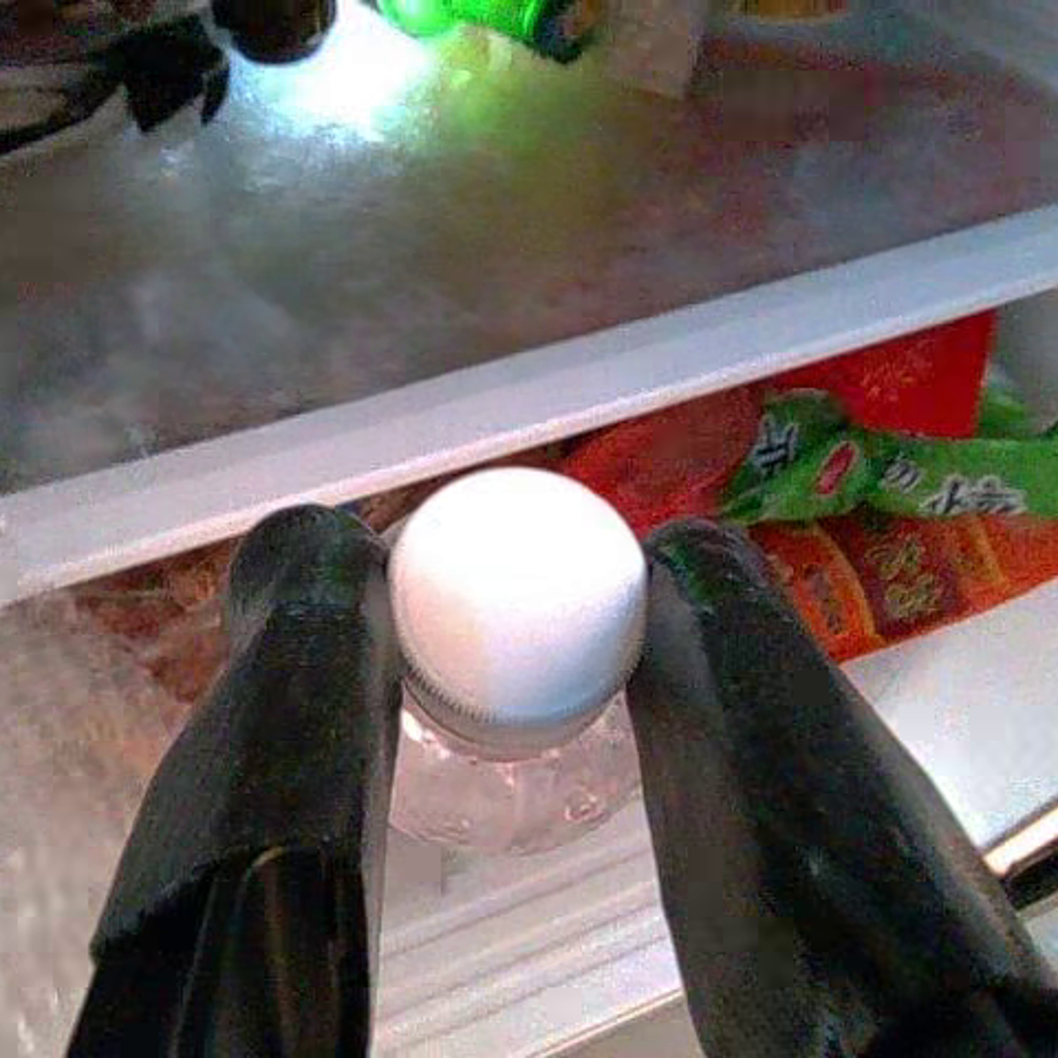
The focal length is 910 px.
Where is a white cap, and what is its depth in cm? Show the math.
Position in the image: (516, 574)
Edges: (517, 468), (517, 748)
Size in the image = 748 - 468 = 280 px
True size ≈ 2.8 cm
Depth = focal length * true size / size in the image = 910 * 2.8 / 280 = 9.1 cm
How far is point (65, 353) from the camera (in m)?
0.322
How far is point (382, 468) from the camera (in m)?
0.274
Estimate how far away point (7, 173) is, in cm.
39.4
